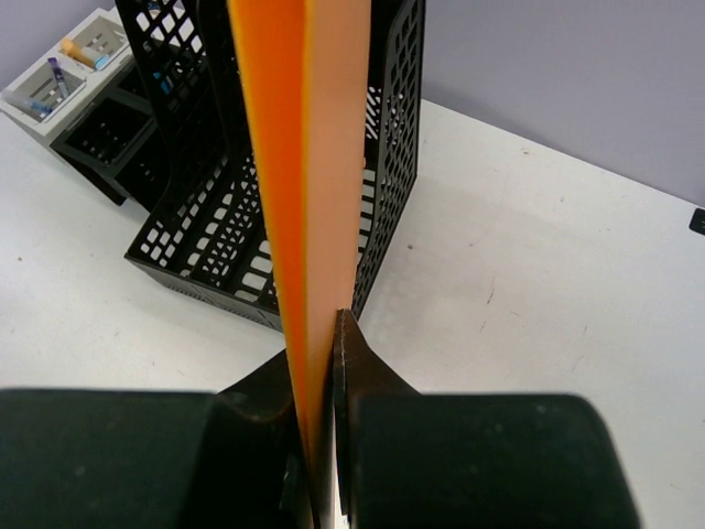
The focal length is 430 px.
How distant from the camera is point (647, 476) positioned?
16.11 inches

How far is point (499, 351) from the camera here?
47.2cm

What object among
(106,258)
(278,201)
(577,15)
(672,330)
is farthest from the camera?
(106,258)

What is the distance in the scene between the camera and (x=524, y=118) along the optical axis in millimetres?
561

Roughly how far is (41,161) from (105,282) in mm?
260

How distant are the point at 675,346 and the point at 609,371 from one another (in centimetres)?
7.7

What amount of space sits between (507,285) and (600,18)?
28.2cm

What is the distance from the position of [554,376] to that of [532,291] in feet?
0.318

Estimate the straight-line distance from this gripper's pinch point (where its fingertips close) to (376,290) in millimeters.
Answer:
366

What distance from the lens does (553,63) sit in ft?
1.557

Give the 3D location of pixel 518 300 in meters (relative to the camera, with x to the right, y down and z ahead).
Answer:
(0.189, 0.033, 0.491)

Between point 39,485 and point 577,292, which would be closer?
point 39,485

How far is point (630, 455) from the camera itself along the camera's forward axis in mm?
417

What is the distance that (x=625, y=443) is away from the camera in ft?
1.384

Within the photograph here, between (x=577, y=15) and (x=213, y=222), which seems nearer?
(x=577, y=15)

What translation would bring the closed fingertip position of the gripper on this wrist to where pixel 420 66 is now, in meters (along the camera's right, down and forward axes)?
(0.068, -0.203, 0.241)

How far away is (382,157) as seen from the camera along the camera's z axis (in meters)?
0.382

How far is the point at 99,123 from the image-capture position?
521 mm

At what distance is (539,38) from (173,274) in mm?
467

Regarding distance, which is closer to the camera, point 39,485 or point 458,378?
point 39,485

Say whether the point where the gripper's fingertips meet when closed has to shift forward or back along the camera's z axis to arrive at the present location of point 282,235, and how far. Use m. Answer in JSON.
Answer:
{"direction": "back", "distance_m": 0.079}

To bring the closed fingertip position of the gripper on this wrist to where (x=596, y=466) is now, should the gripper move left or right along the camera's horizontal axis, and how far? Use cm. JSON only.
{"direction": "right", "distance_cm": 2.4}

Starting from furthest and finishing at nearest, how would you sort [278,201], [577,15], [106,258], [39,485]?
[106,258], [577,15], [278,201], [39,485]

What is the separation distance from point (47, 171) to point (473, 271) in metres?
0.638

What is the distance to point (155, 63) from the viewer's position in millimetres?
421

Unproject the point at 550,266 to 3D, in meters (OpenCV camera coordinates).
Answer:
(0.231, -0.006, 0.504)

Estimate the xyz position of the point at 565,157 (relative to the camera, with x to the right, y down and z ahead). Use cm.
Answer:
(27.9, -14.9, 56.1)
